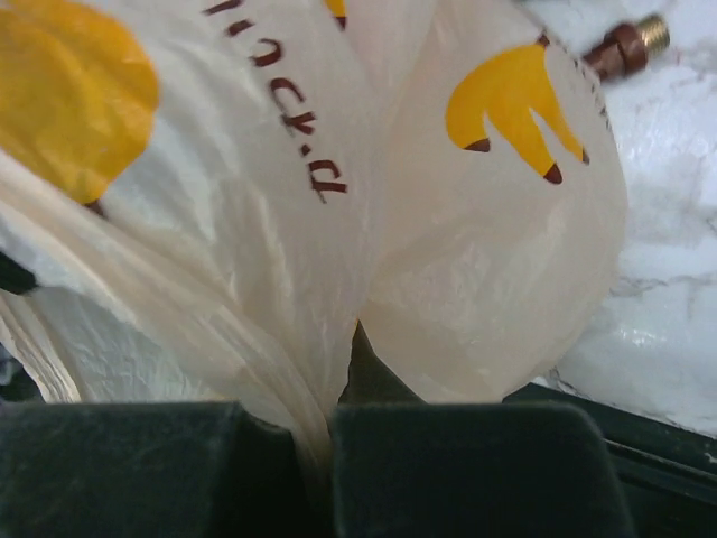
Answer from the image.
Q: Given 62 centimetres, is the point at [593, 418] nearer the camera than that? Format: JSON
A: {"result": true}
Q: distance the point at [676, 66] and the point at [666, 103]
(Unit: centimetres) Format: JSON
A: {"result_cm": 1.9}
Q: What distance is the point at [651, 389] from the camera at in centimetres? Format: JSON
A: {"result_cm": 26.1}
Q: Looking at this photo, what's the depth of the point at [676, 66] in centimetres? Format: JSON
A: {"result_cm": 23.2}
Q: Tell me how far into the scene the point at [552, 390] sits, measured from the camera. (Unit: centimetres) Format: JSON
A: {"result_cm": 27.8}
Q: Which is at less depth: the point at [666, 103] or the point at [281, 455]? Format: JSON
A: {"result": "point at [281, 455]"}
